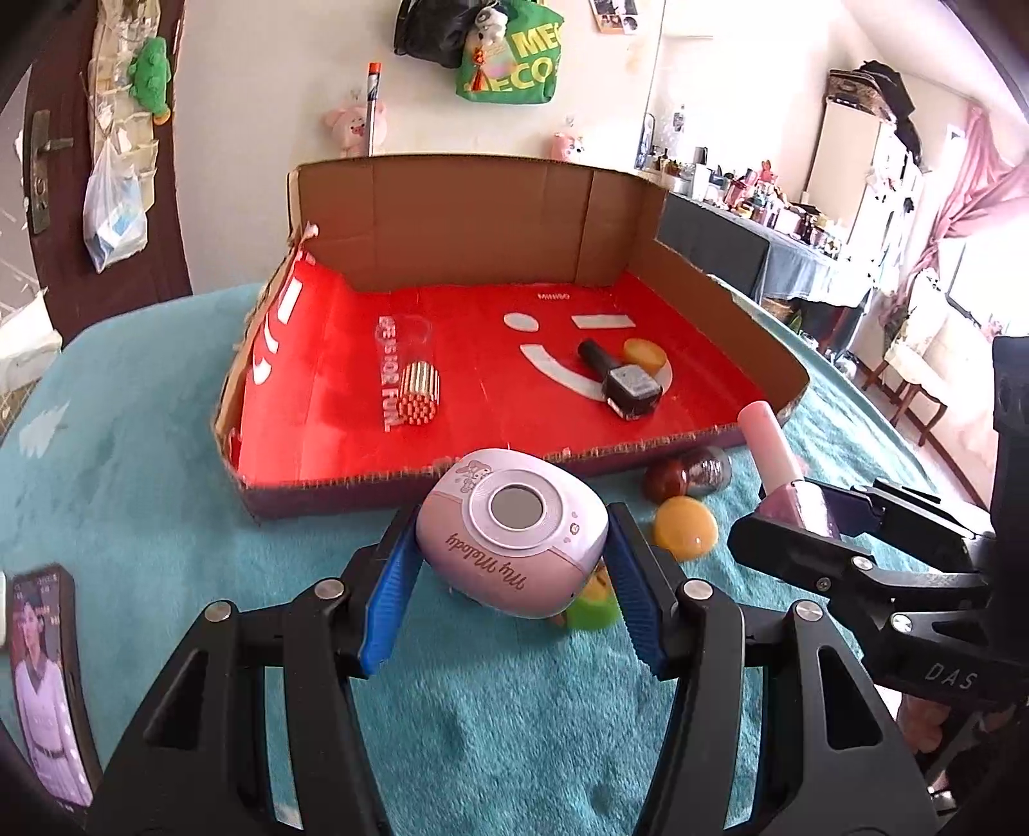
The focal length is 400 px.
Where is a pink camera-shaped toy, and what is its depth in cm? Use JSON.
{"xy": [512, 544], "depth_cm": 9.4}
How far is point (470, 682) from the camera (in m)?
0.135
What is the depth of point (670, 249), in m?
0.355
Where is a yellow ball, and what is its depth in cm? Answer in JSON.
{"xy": [685, 529], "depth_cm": 18.5}
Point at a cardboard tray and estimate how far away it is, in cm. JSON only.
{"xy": [707, 311], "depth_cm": 32.2}
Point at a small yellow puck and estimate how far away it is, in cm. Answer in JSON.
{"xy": [645, 352], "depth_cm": 31.0}
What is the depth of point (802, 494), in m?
0.116
